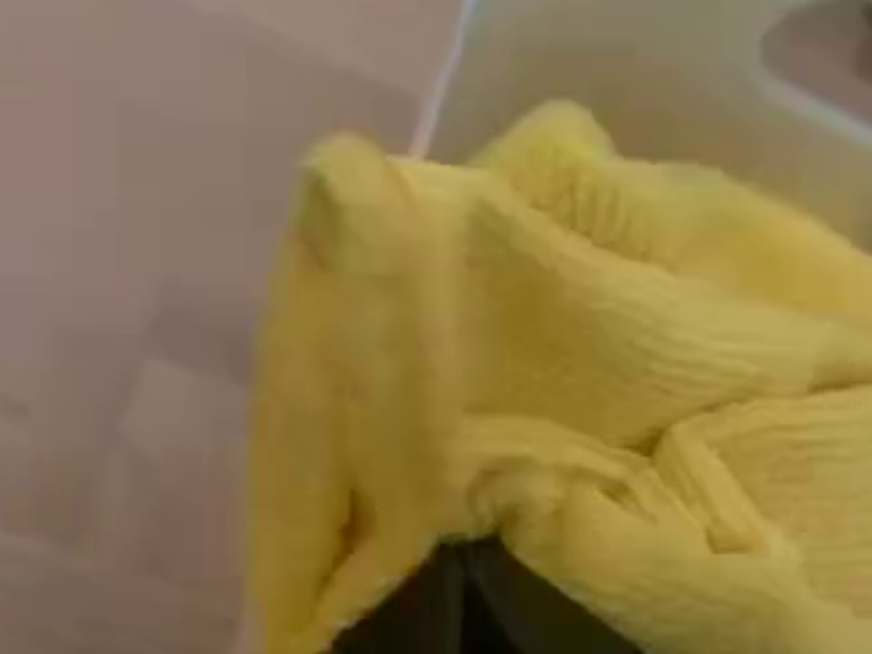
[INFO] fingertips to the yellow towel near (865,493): Right: 5.1 cm; up: 0.8 cm; forward: 0.5 cm.
